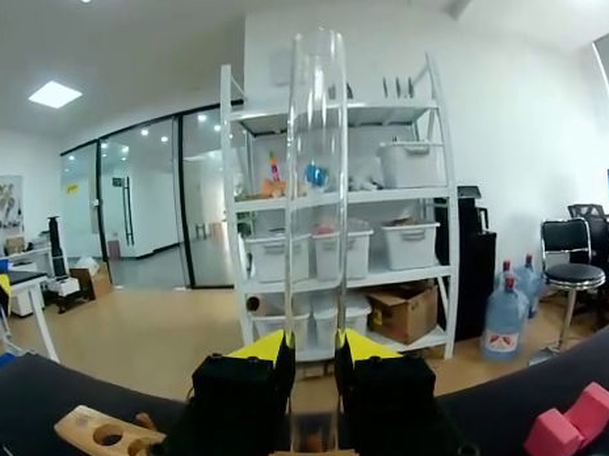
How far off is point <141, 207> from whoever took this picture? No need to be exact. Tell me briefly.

The camera is 12 feet from point <141, 207>.

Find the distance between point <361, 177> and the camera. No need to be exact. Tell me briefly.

5 feet, roughly.

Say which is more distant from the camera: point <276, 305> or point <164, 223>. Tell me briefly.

Probably point <164, 223>.

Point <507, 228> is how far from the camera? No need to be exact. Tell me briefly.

The depth is 5 feet.

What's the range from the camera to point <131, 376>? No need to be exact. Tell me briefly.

I'd say 4 feet.

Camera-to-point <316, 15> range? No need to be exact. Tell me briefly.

It's about 5 feet away.

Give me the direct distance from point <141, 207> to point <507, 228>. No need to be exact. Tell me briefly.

Looks like 14 feet.

